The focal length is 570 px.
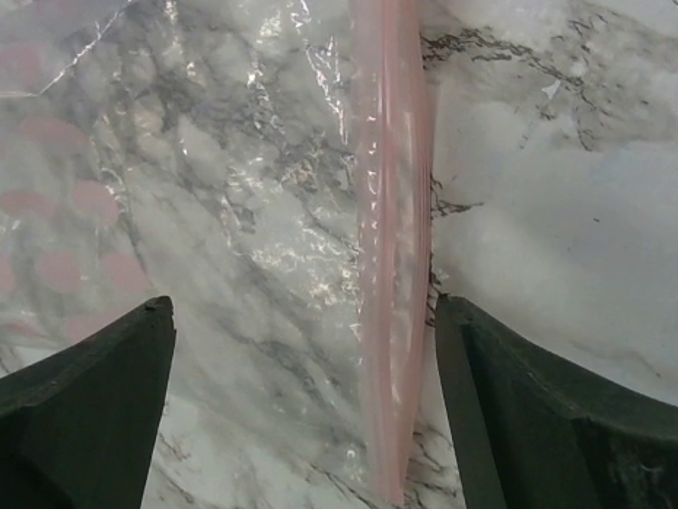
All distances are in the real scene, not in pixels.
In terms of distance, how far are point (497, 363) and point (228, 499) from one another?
26.7 cm

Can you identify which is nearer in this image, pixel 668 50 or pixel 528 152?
pixel 668 50

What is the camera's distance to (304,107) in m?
0.234

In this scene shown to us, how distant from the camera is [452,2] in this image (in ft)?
0.624

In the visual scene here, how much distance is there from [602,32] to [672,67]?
22 millimetres

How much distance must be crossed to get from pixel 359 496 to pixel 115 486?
17.7 cm

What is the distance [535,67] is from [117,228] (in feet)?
0.801

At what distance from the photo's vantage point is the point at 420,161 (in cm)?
20.2

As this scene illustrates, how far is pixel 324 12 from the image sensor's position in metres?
0.219

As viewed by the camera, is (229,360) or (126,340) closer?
(126,340)

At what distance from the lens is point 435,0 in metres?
0.193

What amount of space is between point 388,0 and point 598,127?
0.249 ft

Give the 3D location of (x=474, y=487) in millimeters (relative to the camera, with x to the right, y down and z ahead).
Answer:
(28, 48, 119)

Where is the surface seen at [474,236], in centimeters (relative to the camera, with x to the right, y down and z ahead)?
(4.8, -0.6, 20.4)

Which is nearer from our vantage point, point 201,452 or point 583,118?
point 583,118

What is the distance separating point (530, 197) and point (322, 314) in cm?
10.4

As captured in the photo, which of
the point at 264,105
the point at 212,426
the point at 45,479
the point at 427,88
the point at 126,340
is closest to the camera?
the point at 45,479

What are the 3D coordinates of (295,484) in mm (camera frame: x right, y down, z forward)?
(-22, 114, 287)

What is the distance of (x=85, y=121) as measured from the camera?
1.063 ft

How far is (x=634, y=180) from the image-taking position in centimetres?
17.1

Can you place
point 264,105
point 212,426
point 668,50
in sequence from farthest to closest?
point 212,426 > point 264,105 > point 668,50

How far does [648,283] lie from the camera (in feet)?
0.576

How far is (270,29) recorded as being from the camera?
23.5 centimetres
